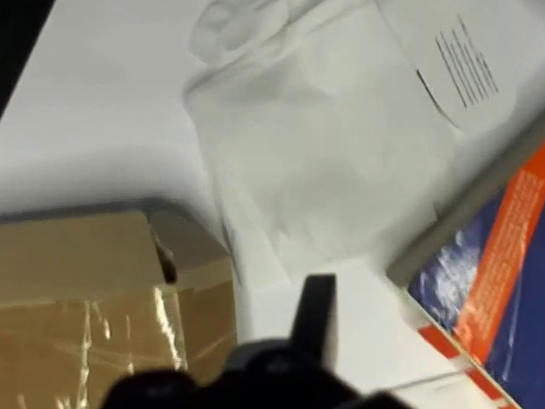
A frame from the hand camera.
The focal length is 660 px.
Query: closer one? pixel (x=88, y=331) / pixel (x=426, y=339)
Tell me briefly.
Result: Comparing pixel (x=88, y=331) with pixel (x=426, y=339), the nearer to the camera is pixel (x=88, y=331).
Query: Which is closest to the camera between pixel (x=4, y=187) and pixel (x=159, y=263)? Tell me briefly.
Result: Of pixel (x=4, y=187) and pixel (x=159, y=263), the lower depth value goes to pixel (x=159, y=263).
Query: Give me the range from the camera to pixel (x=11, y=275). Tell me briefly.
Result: The range from the camera to pixel (x=11, y=275) is 35.5 cm.
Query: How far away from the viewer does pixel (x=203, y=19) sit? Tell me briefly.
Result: Relative to the camera, pixel (x=203, y=19) sits at a depth of 40.1 cm.
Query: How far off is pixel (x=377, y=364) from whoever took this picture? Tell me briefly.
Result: In camera coordinates, pixel (x=377, y=364) has a depth of 41.1 cm.
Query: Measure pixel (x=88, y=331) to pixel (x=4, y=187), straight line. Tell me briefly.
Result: A string stretched from pixel (x=88, y=331) to pixel (x=4, y=187) would measure 11.7 cm.
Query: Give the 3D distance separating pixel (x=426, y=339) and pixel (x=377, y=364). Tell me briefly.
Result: The Euclidean distance from pixel (x=426, y=339) to pixel (x=377, y=364) measures 3.5 cm.
